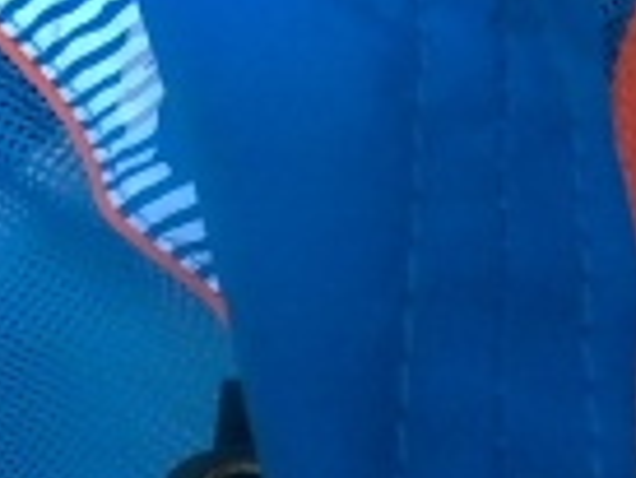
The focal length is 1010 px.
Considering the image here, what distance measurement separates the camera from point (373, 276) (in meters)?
0.074

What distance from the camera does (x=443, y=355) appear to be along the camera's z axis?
0.236 feet

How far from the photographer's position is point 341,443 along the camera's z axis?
0.229ft

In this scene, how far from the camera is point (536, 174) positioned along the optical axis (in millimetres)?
78

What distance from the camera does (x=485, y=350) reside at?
0.237ft

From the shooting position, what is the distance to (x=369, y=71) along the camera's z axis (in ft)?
0.260

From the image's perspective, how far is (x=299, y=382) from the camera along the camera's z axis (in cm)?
7.2

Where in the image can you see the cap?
(410, 164)

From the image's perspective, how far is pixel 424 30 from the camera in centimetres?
8.1
